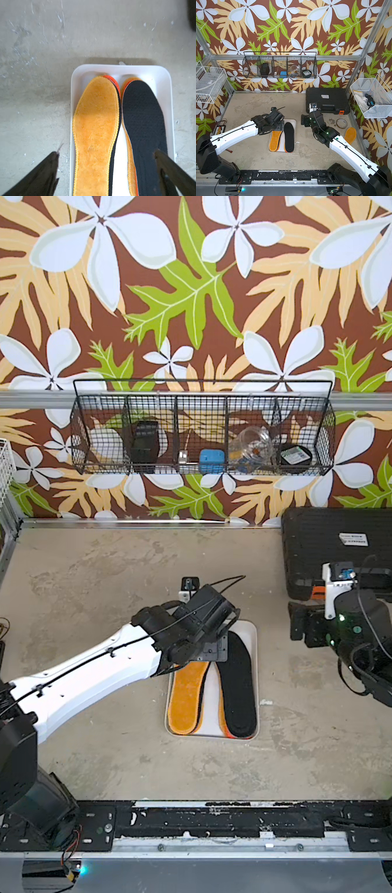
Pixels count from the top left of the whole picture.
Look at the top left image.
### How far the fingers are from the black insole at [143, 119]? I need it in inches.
5.3in

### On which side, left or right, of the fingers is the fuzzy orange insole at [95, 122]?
left

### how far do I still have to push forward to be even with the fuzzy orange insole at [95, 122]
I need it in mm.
91mm

